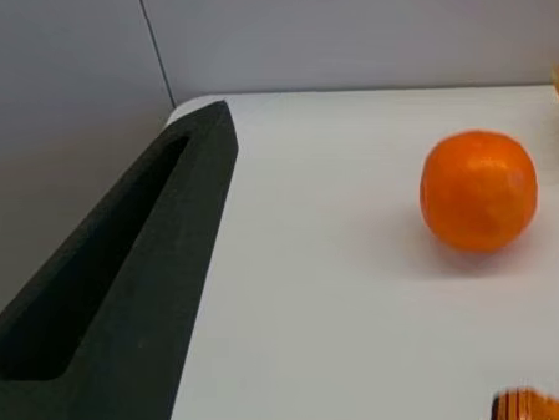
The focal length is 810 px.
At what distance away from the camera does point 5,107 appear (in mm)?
764

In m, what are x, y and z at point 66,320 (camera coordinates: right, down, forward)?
(-0.021, 0.012, 0.094)

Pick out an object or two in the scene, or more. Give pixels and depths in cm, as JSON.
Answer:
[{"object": "orange", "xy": [479, 188], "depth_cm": 47.4}]

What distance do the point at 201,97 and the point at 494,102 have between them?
0.251 m

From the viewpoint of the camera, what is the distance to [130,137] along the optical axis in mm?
763

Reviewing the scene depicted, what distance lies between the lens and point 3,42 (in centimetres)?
71.5

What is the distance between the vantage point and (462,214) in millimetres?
483

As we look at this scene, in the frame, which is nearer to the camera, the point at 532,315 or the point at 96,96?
the point at 532,315

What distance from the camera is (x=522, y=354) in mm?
452

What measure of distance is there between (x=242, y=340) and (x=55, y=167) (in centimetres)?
36.3

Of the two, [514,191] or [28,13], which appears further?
[28,13]

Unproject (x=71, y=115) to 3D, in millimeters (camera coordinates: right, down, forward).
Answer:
(-172, -83, 756)

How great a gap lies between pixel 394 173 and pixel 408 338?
0.155 m

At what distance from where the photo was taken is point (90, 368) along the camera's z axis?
0.268 ft

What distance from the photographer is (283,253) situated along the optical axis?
0.556 meters

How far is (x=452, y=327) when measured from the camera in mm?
479

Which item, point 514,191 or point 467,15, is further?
point 467,15
